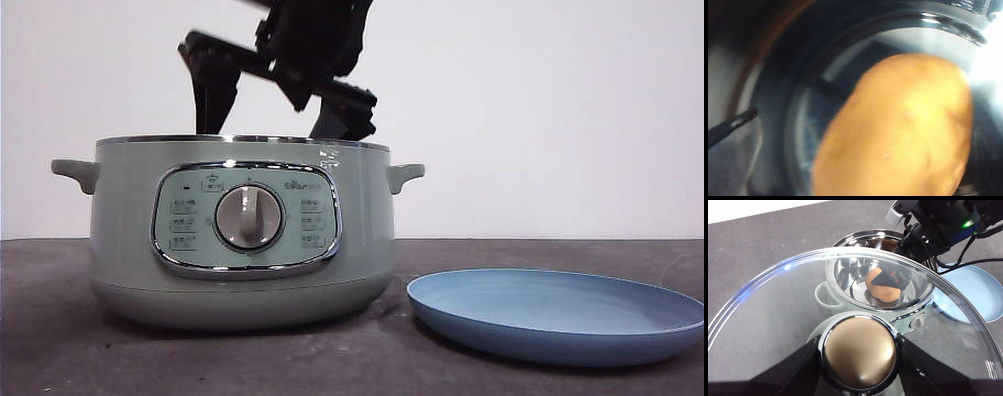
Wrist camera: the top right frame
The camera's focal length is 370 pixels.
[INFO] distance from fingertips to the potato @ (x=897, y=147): 1.2 centimetres
